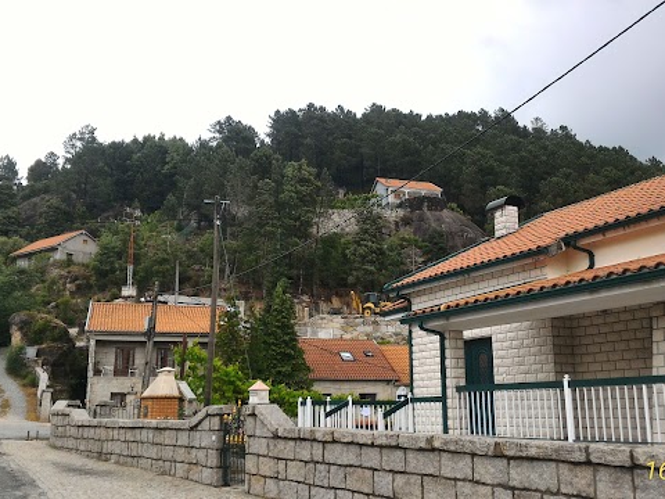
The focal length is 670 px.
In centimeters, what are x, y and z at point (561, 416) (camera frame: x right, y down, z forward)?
(300, 218, 864)

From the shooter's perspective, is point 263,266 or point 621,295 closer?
point 621,295

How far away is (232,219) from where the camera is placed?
72724 millimetres

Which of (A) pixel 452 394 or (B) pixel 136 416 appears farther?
(B) pixel 136 416

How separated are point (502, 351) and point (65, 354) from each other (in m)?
37.0

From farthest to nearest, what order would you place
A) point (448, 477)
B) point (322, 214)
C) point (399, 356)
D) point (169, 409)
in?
point (322, 214)
point (399, 356)
point (169, 409)
point (448, 477)

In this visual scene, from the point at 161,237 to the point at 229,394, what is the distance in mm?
44329

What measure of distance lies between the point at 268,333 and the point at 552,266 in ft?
76.7

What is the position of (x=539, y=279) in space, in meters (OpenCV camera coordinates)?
(3.56, 0.51, 11.39)

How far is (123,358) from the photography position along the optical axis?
37826mm

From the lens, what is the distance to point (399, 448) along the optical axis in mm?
7684

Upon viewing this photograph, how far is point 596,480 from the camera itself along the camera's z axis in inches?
214

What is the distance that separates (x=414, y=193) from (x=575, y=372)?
6950 centimetres

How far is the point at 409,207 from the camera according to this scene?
251ft

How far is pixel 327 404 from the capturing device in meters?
11.5

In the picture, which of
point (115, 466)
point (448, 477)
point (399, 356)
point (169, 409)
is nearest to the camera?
point (448, 477)

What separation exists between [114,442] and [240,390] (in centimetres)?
846

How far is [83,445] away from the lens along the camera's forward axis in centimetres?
1827

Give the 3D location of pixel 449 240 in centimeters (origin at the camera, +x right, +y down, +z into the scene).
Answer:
(1269, -98, 7203)

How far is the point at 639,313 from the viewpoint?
9.87 metres

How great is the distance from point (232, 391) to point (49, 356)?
76.7 feet

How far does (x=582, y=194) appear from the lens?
66.2m

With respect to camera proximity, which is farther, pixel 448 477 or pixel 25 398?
pixel 25 398
